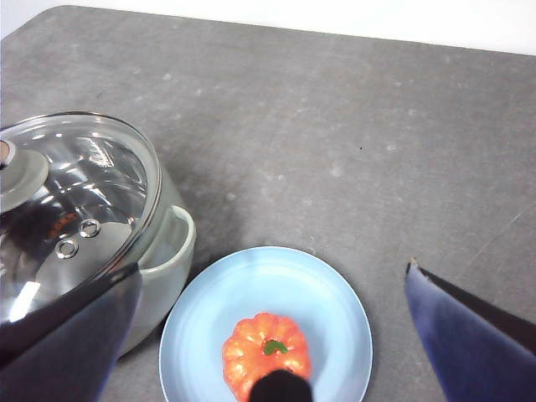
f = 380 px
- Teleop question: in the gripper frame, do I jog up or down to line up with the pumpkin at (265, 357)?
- down
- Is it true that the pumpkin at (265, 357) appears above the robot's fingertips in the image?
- no
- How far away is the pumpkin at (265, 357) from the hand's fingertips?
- 8.2 inches
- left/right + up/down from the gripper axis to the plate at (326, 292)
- 2.1 inches to the right, then 6.4 inches down
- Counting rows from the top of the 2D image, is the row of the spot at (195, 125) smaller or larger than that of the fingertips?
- smaller
